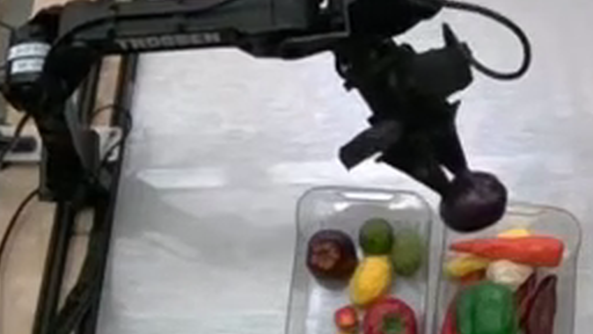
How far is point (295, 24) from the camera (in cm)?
65.1
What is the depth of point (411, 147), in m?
0.700
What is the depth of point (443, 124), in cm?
73.3
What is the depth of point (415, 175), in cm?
70.8
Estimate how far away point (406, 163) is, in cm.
70.5
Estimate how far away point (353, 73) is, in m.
0.707
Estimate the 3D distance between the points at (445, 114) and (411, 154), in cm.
5.6
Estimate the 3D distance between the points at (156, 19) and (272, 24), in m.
0.104
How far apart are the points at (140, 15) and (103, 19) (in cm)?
3.2
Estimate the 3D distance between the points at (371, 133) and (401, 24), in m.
0.104
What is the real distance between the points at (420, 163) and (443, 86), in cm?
8.4
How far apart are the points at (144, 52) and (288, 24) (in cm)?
13.8
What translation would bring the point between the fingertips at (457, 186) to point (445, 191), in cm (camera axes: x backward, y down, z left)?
1.6, 0.2, 1.2
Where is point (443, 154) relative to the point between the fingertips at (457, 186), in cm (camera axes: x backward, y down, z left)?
-1.7, -3.0, 1.3
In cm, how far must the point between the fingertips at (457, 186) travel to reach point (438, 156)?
3.8
